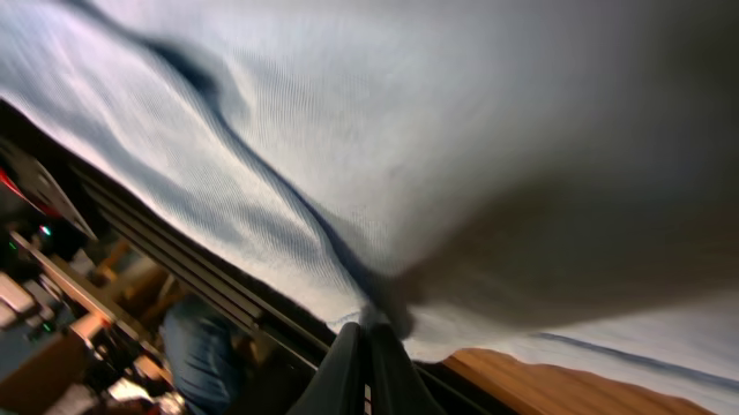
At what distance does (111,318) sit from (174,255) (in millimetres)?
1312

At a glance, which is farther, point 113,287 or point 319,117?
point 113,287

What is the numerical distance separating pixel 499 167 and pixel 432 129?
0.050 feet

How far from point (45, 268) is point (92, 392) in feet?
1.889

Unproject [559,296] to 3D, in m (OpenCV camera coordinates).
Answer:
(0.044, 0.021, 0.084)

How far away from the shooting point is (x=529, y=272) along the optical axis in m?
0.084

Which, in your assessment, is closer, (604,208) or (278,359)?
(604,208)

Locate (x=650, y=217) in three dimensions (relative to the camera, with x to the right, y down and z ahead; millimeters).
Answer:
(50, 2, 65)

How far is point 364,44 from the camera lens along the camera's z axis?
7.3 cm

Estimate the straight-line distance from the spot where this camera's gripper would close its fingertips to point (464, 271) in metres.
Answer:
0.031

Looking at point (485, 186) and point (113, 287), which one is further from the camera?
point (113, 287)

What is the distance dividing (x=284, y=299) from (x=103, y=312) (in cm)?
143.5

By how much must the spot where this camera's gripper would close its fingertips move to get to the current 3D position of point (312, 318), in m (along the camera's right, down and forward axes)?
(-0.021, 0.010, 0.054)

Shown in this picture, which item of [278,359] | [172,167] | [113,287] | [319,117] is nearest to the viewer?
[319,117]

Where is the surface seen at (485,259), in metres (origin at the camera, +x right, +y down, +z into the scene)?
(0.028, 0.013, 0.087)

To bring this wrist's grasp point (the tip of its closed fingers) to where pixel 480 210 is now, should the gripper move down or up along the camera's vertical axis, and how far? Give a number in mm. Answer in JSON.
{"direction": "up", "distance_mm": 34}

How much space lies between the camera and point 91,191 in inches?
7.96

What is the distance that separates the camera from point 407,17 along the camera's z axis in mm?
66

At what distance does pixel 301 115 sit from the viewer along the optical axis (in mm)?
89

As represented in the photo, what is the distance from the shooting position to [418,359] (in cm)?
12.5

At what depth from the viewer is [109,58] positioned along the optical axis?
0.111 meters

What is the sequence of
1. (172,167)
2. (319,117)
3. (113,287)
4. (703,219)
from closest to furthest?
1. (703,219)
2. (319,117)
3. (172,167)
4. (113,287)

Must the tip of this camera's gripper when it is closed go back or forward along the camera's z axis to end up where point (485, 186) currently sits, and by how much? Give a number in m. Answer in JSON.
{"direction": "back", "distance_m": 0.018}

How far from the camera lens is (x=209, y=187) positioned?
115mm

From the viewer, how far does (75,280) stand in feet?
4.292

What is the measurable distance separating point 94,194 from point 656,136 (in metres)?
0.242

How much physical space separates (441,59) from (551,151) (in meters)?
0.026
